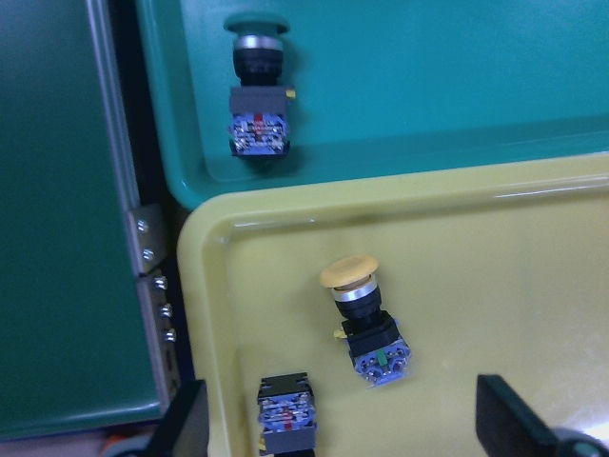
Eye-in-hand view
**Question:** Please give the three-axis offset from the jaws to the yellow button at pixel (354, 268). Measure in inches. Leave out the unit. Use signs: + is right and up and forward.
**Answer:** (0.7, 0.8, 4.7)

